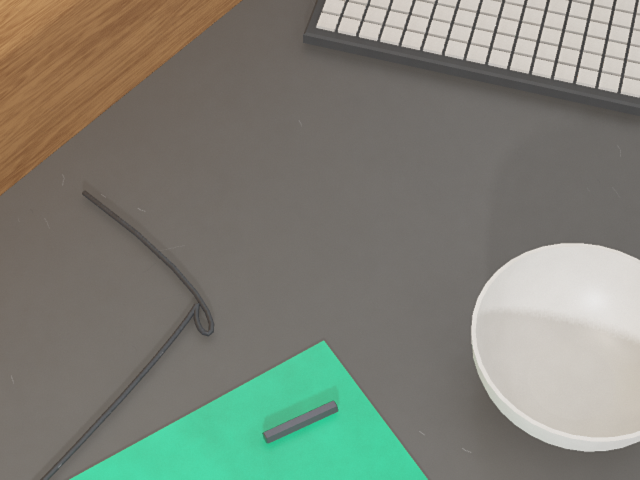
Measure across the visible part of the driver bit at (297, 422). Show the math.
True size ≈ 5.8 cm
Edges: (264, 438), (336, 405)
Size in pixels = sqrt((336 - 264)^2 + (438 - 405)^2) = 79 px
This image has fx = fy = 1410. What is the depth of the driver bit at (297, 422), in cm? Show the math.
Depth = focal length * true size / size in pixels = 1410 * 5.8 / 79 = 103.5 cm
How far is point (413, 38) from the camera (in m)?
1.213
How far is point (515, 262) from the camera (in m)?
1.024
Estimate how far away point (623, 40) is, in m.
1.218
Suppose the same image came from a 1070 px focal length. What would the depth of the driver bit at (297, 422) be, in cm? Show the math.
Depth = focal length * true size / size in pixels = 1070 * 5.8 / 79 = 78.6 cm
